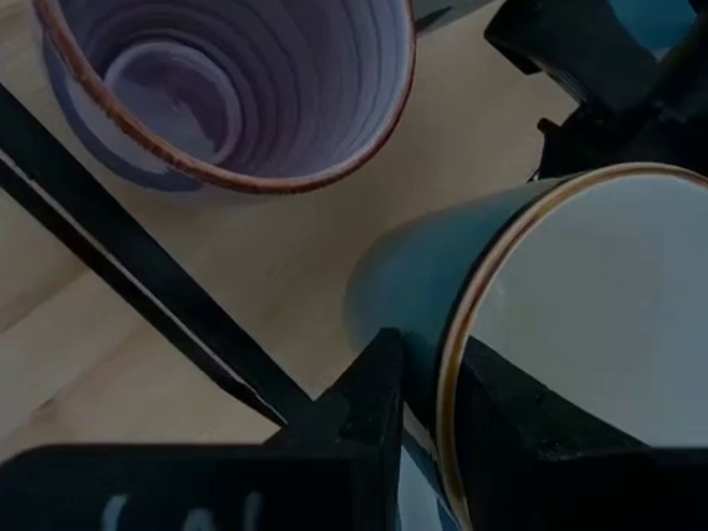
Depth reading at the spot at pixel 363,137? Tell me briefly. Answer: The spot at pixel 363,137 is at a depth of 5.0in.
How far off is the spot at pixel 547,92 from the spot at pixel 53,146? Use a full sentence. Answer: The distance separating the spot at pixel 53,146 and the spot at pixel 547,92 is roughly 12.6in.
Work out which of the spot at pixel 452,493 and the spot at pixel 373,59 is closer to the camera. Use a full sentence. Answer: Depth-wise, of the spot at pixel 452,493 and the spot at pixel 373,59, the nearer is the spot at pixel 452,493.
